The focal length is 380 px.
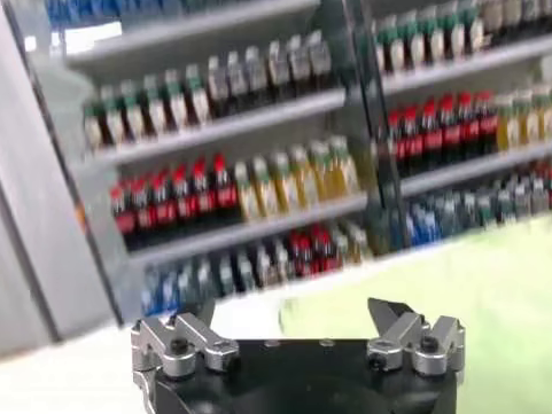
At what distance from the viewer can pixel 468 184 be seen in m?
1.355

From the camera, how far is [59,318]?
172.4 cm

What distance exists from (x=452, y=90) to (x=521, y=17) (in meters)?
0.278

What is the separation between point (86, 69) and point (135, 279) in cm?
71.0

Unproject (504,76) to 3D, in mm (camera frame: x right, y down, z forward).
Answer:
(813, -465, 1362)

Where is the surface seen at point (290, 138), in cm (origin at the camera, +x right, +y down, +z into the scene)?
(5.2, -24.6, 136.5)

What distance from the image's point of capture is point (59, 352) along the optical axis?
0.463 metres

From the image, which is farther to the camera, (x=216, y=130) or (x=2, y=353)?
(x=2, y=353)

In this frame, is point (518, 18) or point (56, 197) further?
point (56, 197)

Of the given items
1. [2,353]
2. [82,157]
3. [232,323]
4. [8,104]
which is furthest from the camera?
[2,353]

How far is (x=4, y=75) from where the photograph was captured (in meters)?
1.462

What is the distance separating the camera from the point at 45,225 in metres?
1.599

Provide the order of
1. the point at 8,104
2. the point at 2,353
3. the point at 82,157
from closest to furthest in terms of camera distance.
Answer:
1. the point at 82,157
2. the point at 8,104
3. the point at 2,353

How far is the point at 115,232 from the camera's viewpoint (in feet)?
4.199

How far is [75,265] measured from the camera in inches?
65.62

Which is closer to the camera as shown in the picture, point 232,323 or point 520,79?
point 232,323

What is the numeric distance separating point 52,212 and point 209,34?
1.014 meters

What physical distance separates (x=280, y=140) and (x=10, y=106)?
109.8cm

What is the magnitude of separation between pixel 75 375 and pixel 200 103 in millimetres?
950

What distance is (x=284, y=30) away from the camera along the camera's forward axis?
49.90 inches

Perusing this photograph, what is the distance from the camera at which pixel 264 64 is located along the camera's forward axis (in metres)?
1.241

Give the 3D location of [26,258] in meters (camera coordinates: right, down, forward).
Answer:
(-1.102, 0.228, 1.635)

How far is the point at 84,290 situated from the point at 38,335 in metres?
0.324
